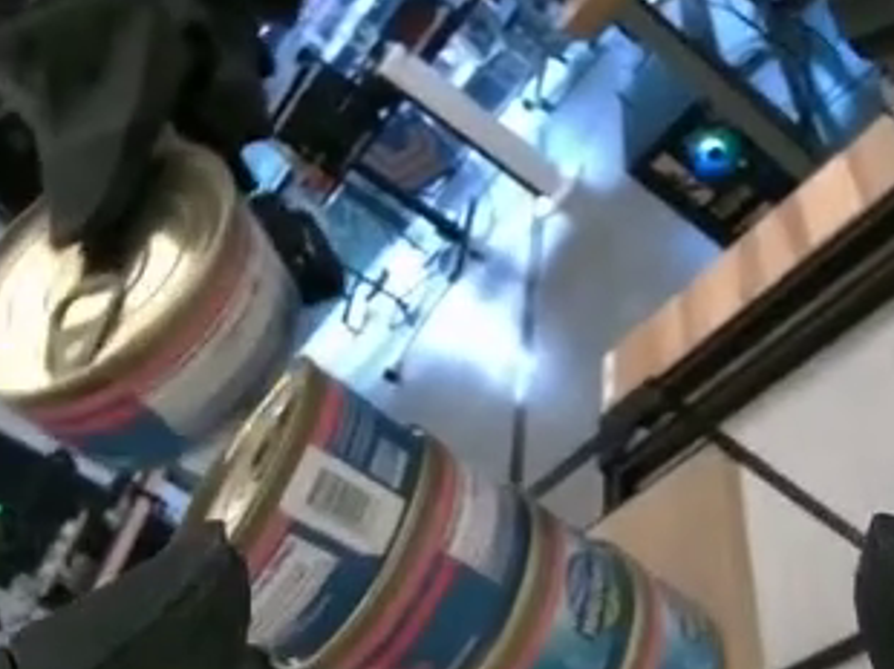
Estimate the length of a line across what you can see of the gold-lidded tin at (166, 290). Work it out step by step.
Actual size: about 7.6 cm
Edge pixels: (4, 399), (261, 228)
Size in pixels = sqrt((261 - 4)^2 + (399 - 228)^2) = 309 px
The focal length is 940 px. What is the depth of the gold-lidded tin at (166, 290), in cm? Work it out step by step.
Distance = focal length * actual size / size in pixels = 940 * 7.6 / 309 = 23.1 cm
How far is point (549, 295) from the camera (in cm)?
329.1
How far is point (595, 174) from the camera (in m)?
3.512
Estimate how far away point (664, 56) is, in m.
1.791
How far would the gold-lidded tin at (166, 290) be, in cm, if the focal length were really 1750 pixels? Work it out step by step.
Distance = focal length * actual size / size in pixels = 1750 * 7.6 / 309 = 43.0 cm
